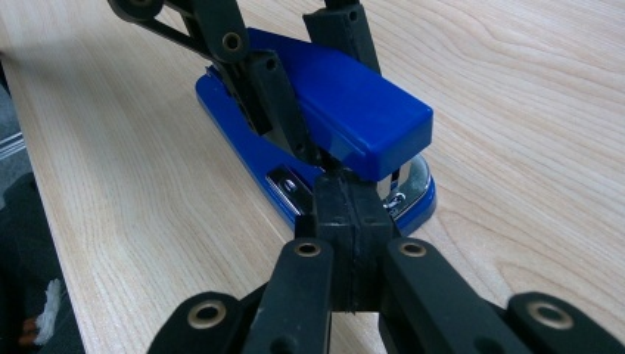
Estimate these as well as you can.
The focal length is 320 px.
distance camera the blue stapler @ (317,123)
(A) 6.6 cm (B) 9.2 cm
B

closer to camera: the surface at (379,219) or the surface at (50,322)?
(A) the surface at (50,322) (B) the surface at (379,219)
B

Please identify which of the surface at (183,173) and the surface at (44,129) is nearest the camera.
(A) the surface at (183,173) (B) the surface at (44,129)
A

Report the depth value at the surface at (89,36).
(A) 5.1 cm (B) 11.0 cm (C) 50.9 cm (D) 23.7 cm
D

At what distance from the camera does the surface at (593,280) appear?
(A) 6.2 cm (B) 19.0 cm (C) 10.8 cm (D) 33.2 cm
C

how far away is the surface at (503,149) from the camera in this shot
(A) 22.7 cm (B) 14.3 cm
B

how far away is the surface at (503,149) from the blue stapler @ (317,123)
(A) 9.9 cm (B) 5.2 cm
A

